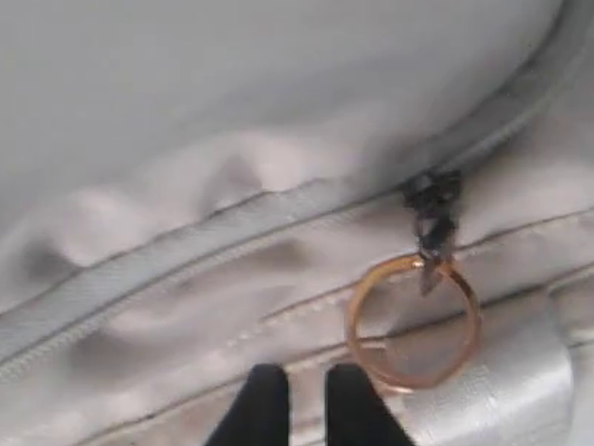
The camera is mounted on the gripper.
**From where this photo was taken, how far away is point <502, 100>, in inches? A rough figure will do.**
About 6 inches.

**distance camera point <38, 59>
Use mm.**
About 213 millimetres.

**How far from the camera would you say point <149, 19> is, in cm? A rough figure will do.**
About 21 centimetres.

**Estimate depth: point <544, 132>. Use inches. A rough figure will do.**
About 6 inches.

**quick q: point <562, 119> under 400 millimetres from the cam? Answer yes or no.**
Yes.

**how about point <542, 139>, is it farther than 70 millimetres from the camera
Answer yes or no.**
Yes.

